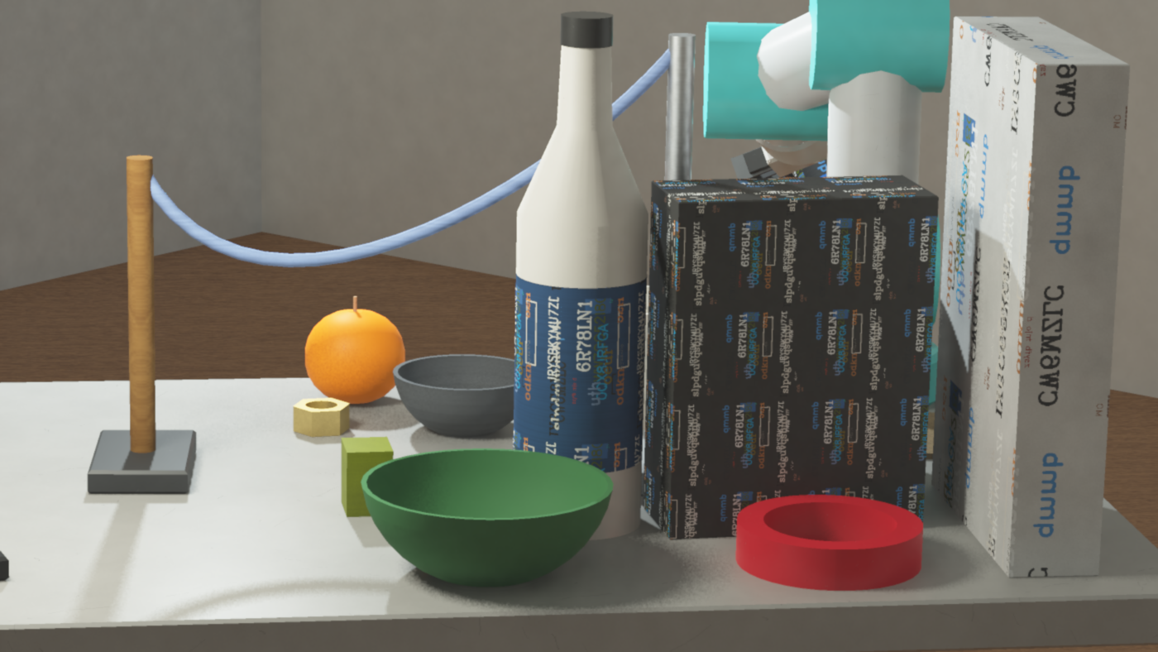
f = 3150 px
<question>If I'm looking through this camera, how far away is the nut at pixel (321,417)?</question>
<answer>Around 203 cm</answer>
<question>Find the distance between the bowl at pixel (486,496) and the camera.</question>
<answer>Around 182 cm</answer>
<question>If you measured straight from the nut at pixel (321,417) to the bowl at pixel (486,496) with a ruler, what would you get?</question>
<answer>Around 24 cm</answer>
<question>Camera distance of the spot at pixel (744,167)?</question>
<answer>Around 239 cm</answer>
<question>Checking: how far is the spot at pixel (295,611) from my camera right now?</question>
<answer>Around 170 cm</answer>
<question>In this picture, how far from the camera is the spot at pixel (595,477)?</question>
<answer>Around 179 cm</answer>
